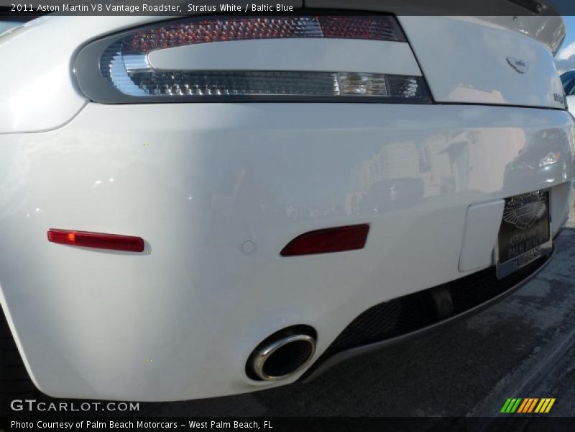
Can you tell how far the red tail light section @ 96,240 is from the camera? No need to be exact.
110 centimetres
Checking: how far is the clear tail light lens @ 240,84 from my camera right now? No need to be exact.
112 centimetres
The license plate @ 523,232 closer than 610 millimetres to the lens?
No
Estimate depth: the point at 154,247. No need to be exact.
109 centimetres
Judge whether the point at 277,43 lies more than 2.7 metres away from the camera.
No
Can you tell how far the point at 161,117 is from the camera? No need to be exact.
108 centimetres
